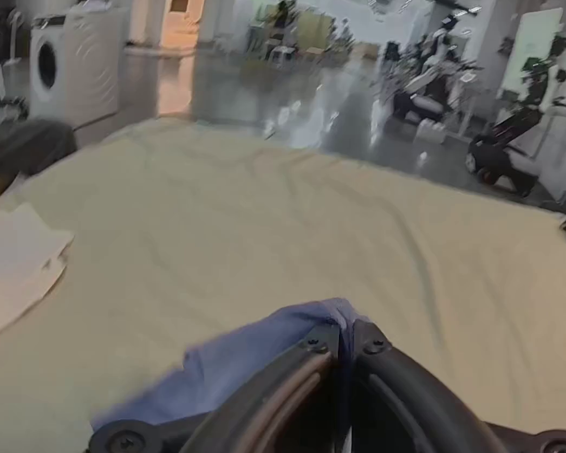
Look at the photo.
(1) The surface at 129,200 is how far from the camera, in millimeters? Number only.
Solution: 621
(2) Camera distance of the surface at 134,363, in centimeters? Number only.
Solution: 35
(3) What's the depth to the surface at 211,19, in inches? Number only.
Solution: 221
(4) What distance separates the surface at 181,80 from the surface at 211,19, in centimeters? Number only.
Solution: 319
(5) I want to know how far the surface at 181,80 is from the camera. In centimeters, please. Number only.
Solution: 365
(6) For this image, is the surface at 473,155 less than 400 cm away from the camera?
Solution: yep
